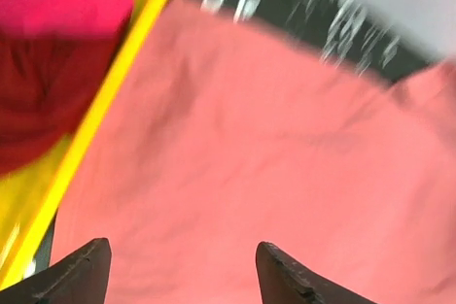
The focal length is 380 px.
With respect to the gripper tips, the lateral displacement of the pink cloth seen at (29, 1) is 0.123 metres left.
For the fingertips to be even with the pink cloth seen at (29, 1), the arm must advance 0.226 metres.
